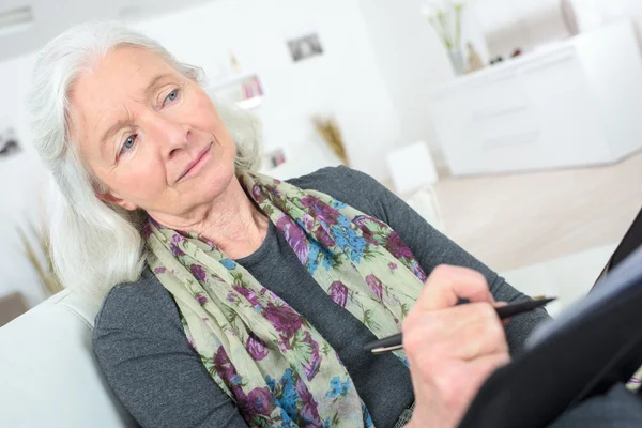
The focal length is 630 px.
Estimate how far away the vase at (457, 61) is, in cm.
524.2
